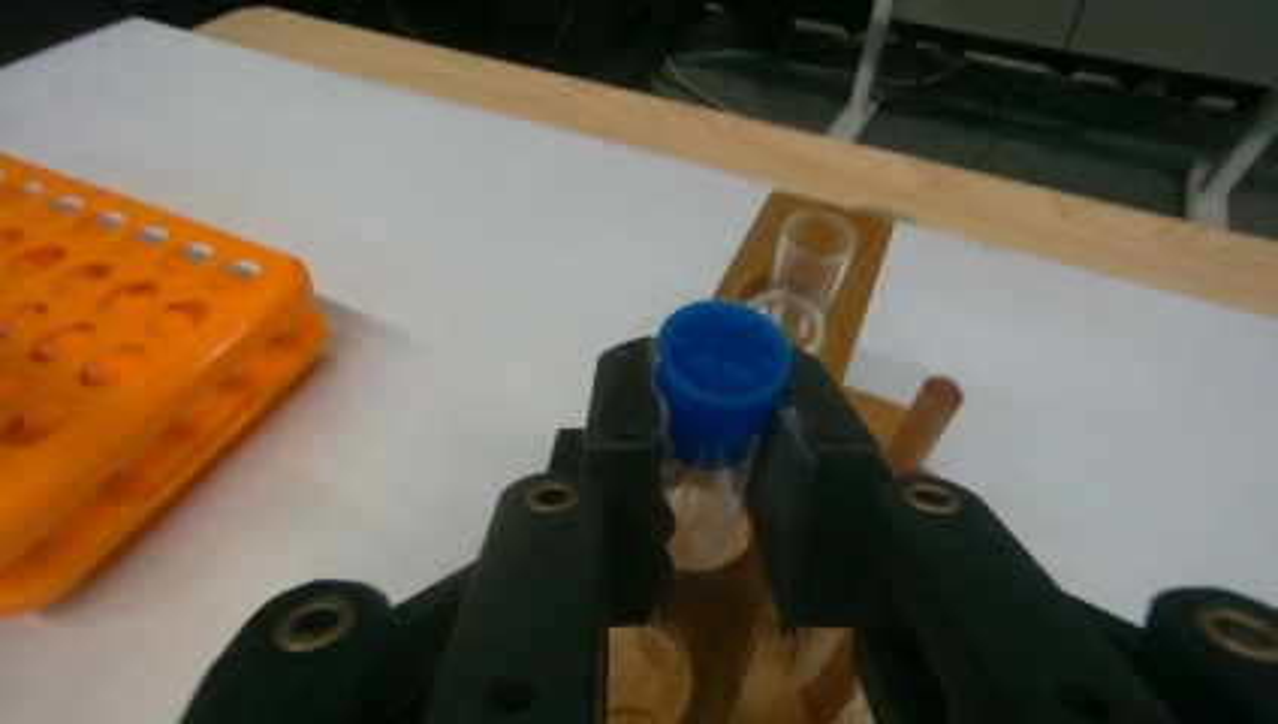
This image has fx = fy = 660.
Operator: Relative to the orange rack at (x=161, y=324), is the camera's pointing error a leftward one?
Robot: no
Operator: Does the orange rack at (x=161, y=324) come before or after the image centre in a left-to-right scan?
Robot: before
